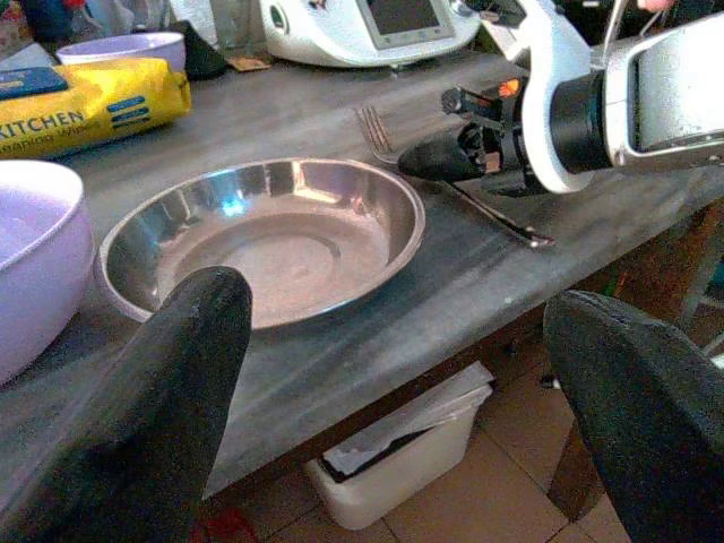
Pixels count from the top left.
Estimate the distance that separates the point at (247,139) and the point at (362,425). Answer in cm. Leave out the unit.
30.1
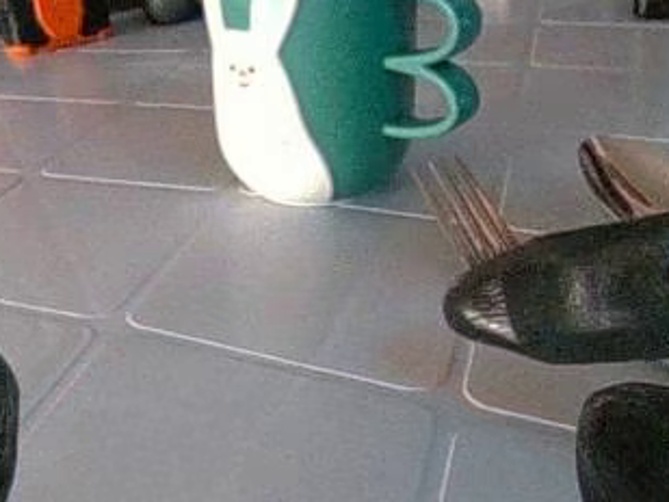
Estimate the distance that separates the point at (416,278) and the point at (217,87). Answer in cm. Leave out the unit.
11.0
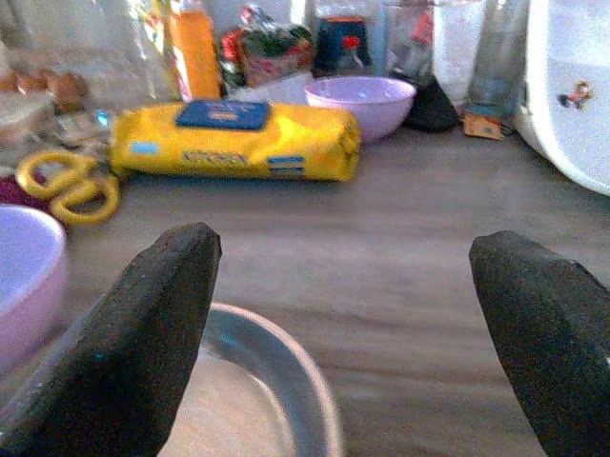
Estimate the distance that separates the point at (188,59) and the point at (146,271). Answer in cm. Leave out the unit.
46.4
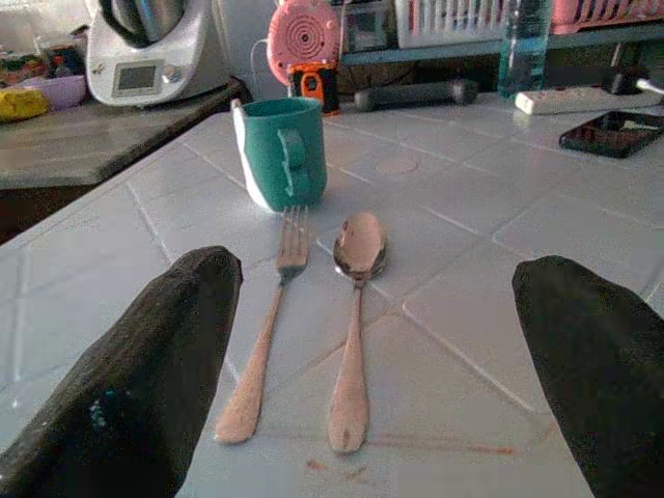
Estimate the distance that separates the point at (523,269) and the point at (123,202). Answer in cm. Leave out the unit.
45.2
